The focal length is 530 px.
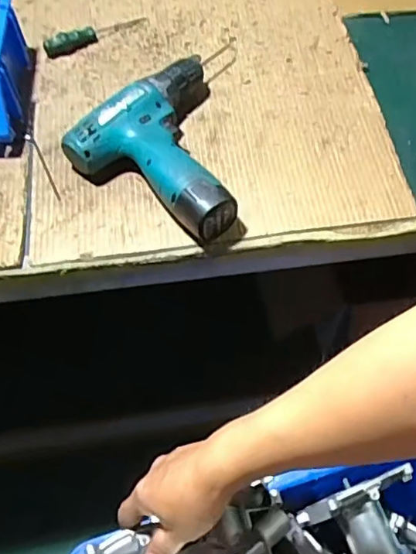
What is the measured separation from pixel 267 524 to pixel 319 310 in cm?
59.7

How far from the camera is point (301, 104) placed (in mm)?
600

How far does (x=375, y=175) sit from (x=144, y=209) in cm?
24.6

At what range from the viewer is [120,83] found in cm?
63.0

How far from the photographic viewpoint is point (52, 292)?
560 mm

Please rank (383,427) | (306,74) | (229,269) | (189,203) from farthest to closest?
(306,74)
(229,269)
(189,203)
(383,427)

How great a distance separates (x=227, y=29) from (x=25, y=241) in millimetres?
348

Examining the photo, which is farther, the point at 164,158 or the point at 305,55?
the point at 305,55

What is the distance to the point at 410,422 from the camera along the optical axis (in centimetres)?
27.8

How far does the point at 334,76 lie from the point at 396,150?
117 mm

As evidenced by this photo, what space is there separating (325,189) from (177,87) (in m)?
0.191

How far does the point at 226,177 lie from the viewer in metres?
0.566

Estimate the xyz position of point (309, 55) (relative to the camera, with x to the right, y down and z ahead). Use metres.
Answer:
(0.120, -0.259, 0.629)

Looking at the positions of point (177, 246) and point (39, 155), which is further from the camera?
point (39, 155)

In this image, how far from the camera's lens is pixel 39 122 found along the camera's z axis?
611 mm

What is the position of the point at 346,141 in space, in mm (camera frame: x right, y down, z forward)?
(152, -147, 578)

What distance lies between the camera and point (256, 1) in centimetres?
65.9

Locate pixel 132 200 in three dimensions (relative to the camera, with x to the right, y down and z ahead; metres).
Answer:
(-0.076, -0.078, 0.556)

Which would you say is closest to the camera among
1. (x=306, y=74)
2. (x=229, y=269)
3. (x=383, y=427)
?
(x=383, y=427)

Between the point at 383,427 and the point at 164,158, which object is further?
the point at 164,158

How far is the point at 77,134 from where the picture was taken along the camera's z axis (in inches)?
21.23

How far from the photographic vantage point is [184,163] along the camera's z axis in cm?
52.3

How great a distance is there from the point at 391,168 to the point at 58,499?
911mm
